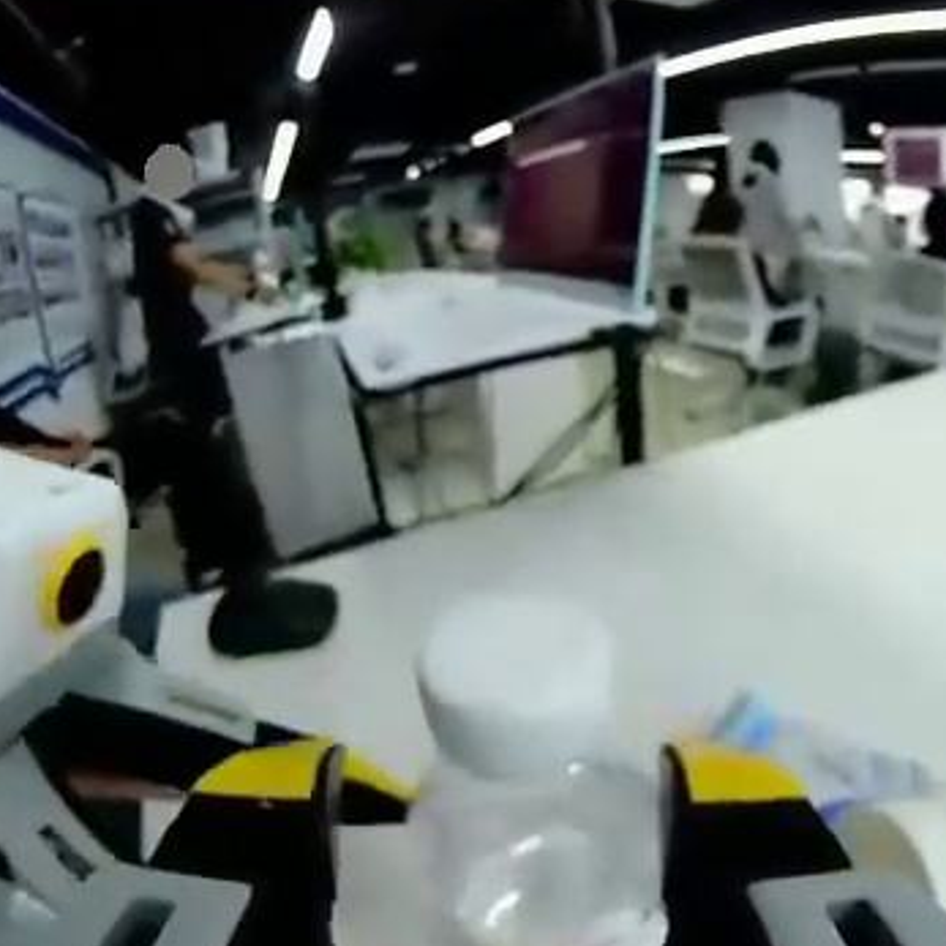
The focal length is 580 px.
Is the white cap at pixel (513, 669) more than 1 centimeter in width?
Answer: Yes
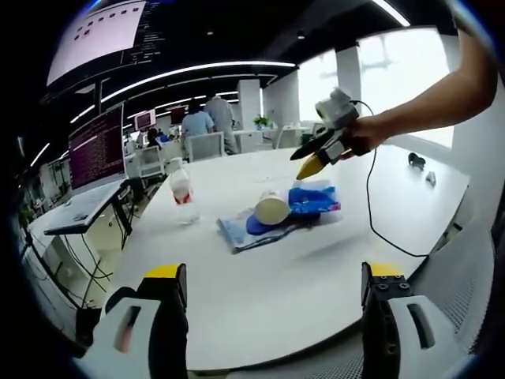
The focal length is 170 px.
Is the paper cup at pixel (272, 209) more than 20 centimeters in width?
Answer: No
